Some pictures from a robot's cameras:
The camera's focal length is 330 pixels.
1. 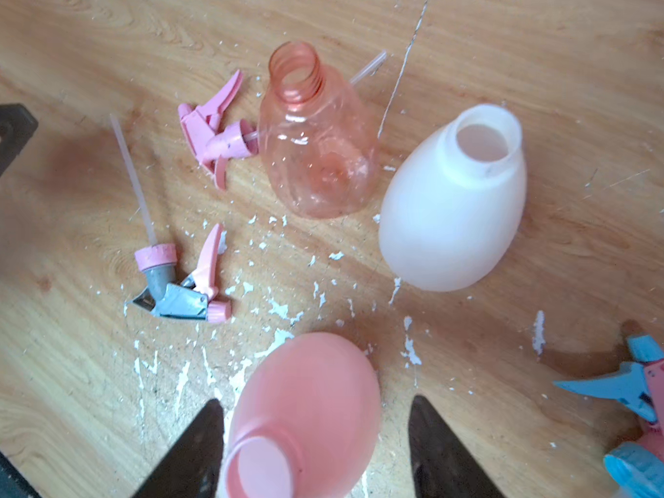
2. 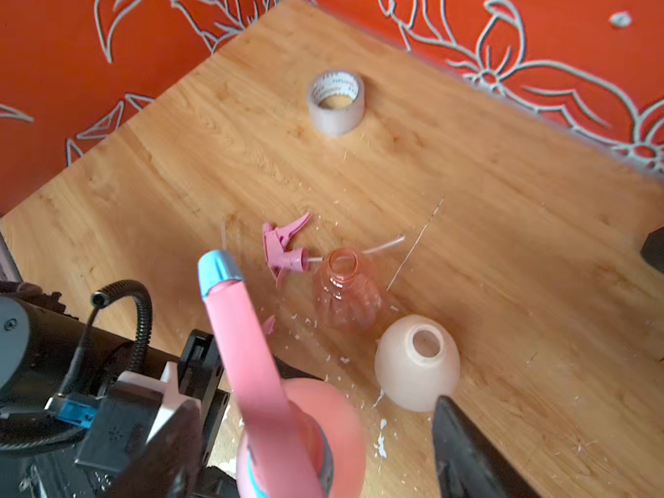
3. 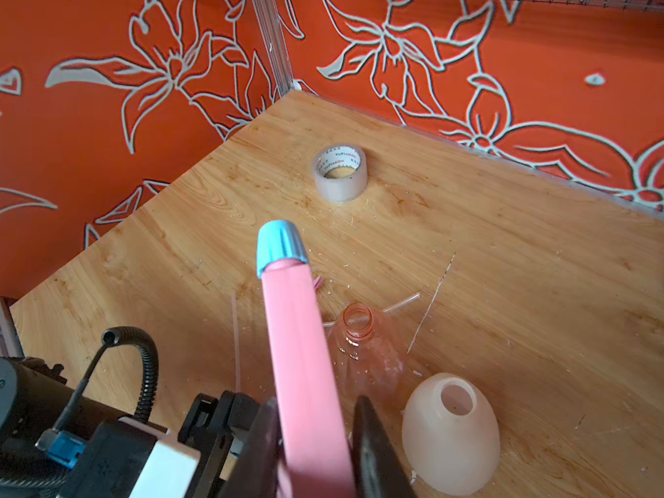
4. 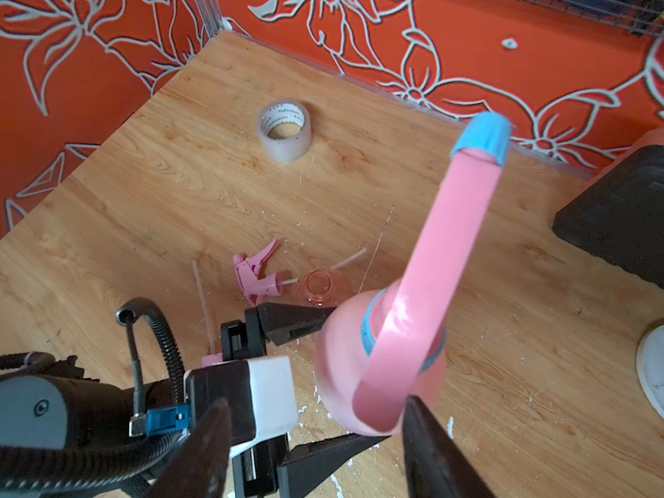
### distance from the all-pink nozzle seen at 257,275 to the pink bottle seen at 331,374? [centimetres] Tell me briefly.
I get 30.6 cm.

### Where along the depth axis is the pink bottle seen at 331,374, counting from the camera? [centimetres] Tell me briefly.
19.4 cm.

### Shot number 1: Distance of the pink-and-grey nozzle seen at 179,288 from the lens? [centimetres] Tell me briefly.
I'd say 26.2 cm.

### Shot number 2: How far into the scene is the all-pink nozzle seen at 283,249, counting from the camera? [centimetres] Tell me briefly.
Roughly 44.6 cm from the viewpoint.

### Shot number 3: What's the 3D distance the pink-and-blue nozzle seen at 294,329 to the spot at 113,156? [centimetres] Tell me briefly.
Estimated: 69.8 cm.

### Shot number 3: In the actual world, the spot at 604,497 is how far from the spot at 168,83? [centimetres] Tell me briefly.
I get 83.2 cm.

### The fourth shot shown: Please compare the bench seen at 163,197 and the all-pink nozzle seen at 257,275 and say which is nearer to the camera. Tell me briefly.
Closer: the all-pink nozzle

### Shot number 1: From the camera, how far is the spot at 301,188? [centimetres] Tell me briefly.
I'd say 21.4 cm.

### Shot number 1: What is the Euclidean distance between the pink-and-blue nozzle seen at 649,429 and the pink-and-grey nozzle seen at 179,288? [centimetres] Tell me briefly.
It comes to 33.4 cm.

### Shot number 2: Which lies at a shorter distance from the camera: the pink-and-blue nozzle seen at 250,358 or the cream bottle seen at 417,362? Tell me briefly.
The pink-and-blue nozzle is closer.

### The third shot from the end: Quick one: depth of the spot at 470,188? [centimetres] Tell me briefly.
I'd say 47.2 cm.

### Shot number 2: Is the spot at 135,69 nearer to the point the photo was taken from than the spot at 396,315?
No

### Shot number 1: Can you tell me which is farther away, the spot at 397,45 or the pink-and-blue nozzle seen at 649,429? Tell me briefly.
The more distant is the spot at 397,45.

